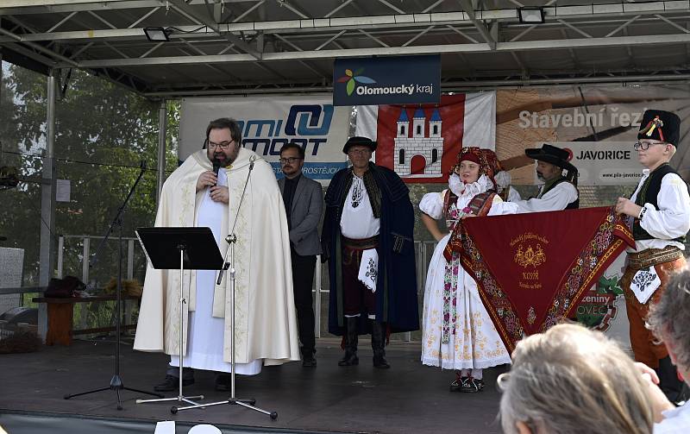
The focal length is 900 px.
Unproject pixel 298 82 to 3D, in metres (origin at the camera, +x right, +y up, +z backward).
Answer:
(-0.53, 1.55, -10.35)

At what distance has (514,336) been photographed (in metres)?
5.57

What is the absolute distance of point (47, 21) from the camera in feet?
27.8

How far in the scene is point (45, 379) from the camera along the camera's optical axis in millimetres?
6492

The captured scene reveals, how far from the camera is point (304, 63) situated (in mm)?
9664

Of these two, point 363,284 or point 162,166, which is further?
point 162,166

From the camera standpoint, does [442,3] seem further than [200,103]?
No

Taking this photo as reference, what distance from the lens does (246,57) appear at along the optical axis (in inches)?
345

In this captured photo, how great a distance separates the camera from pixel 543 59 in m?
9.16

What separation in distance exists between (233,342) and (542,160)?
10.4ft

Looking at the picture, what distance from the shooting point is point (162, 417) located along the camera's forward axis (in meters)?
4.80

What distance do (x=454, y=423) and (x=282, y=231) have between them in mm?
1781

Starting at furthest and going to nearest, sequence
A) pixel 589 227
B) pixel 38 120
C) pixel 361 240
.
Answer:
pixel 38 120, pixel 361 240, pixel 589 227

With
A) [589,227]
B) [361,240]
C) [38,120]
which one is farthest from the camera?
[38,120]

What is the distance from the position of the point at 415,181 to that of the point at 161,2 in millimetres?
3636

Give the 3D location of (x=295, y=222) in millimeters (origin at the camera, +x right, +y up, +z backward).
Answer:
(-406, -42, -7379)

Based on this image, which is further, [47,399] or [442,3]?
[442,3]

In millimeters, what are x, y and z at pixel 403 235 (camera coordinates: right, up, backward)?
(471, -147, -7297)

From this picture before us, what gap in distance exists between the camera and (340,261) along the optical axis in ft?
24.5

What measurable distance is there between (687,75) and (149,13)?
5.31 m

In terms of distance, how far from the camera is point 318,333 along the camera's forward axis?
9789mm

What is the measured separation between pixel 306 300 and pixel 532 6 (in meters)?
3.02

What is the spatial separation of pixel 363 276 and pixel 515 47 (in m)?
2.56
